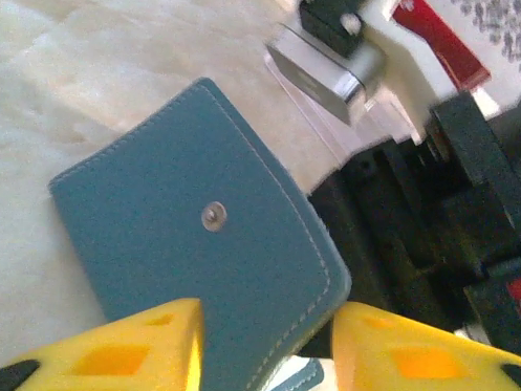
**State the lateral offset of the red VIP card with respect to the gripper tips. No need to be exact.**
Right 11 centimeters.

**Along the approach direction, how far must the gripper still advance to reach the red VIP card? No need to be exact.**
26 centimeters.

